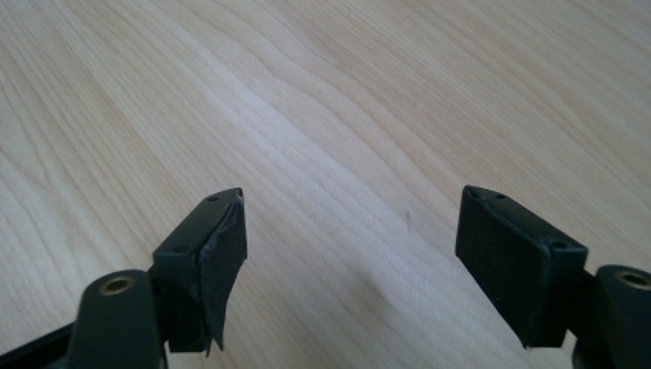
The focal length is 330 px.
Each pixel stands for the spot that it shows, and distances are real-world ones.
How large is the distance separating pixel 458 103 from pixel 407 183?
0.203 feet

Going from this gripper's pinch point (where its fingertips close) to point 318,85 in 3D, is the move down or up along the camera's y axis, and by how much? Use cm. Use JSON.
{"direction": "up", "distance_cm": 5.7}

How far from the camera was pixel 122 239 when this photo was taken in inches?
4.91

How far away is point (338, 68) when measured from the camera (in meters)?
0.180

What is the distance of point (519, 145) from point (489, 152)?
0.069ft

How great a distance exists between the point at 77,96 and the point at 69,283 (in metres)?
0.082

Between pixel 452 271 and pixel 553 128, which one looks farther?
pixel 553 128

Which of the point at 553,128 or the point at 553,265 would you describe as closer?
the point at 553,265

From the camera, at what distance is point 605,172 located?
180mm

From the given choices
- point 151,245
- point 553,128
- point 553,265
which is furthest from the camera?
point 553,128

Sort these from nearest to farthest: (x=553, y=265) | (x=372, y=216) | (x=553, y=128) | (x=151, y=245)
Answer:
(x=553, y=265) < (x=151, y=245) < (x=372, y=216) < (x=553, y=128)

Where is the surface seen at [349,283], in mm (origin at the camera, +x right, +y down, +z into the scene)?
(10, 39, 132)

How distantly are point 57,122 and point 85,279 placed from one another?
2.75 inches

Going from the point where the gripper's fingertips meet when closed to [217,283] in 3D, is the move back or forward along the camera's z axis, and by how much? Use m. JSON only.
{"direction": "back", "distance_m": 0.040}

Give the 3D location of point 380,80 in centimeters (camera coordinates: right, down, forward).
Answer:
(3.0, -5.6, 18.1)

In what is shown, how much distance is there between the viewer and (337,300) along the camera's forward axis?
12.8cm

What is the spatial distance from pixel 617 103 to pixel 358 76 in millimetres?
167

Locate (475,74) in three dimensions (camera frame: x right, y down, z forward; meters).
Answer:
(0.089, -0.065, 0.196)

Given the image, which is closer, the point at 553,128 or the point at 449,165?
the point at 449,165

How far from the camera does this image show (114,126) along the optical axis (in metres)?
0.143

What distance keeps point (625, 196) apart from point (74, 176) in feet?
0.859

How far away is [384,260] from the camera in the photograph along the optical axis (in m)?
0.139

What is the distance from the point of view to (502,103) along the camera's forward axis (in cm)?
18.9

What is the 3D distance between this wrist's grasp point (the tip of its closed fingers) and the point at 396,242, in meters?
0.042

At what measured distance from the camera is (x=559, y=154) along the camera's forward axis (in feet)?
0.590

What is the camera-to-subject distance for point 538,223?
2.92 inches

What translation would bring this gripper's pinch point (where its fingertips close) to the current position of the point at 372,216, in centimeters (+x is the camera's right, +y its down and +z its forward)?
(1.2, 0.7, 3.4)
